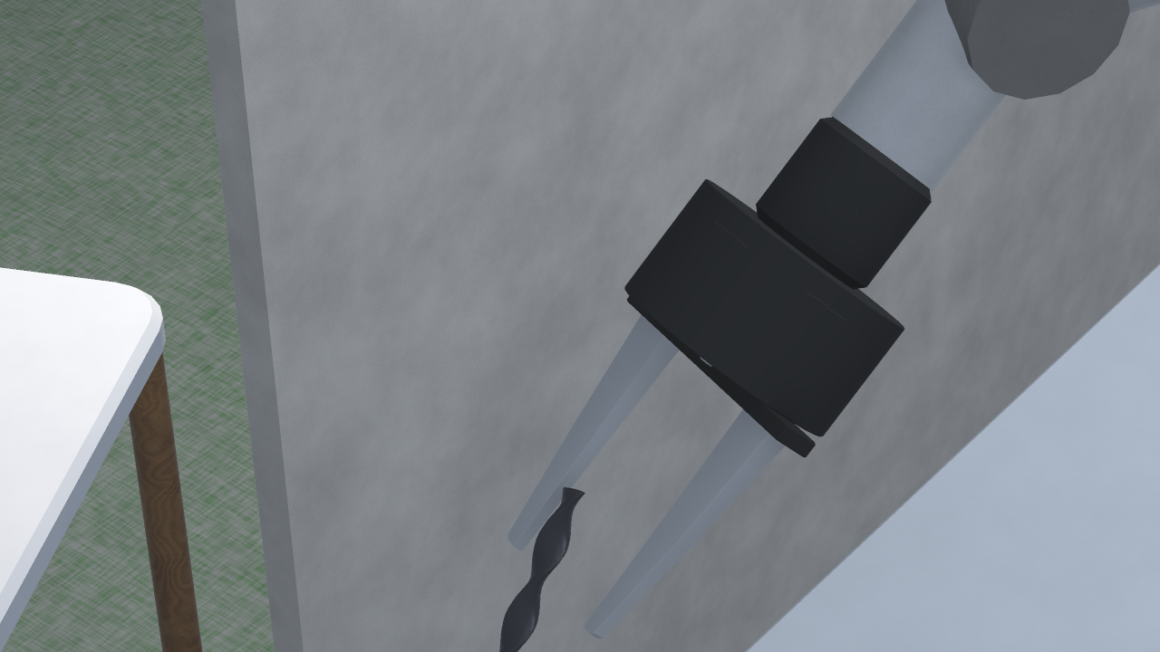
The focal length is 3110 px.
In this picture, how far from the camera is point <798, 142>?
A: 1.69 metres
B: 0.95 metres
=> A
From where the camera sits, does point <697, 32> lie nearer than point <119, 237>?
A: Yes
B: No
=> A
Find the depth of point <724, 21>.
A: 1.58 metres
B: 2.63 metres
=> A
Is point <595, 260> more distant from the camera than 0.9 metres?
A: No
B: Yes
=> B
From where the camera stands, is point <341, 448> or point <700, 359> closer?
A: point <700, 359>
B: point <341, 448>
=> A
